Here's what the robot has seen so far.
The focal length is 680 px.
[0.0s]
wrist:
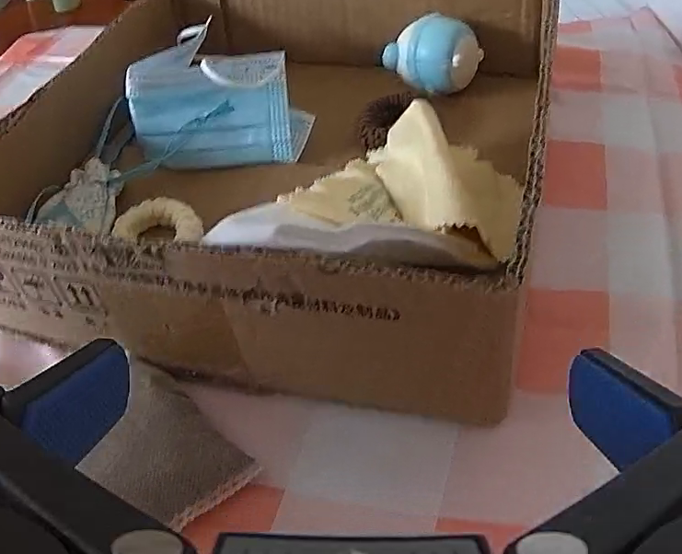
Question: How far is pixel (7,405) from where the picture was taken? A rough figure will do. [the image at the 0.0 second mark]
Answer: About 9 centimeters.

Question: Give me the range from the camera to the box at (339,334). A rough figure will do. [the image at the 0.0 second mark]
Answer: About 23 centimeters.

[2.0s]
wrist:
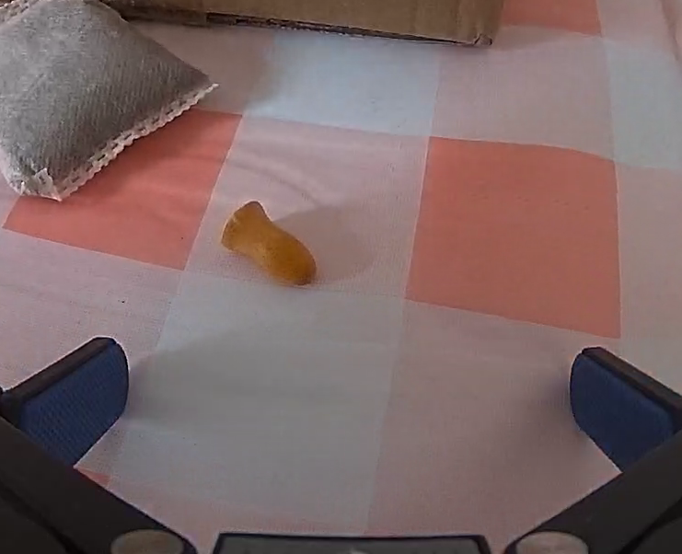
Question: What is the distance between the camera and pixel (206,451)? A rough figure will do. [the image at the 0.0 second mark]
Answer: About 24 centimeters.

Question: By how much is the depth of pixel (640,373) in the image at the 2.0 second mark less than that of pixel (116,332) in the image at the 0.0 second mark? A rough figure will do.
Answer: 16 centimeters.

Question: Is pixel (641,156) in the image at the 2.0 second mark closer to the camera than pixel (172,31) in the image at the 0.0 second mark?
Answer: Yep.

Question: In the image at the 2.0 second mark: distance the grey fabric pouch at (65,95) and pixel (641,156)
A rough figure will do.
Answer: About 17 centimeters.

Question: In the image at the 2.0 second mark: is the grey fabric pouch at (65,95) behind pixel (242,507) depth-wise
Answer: Yep.

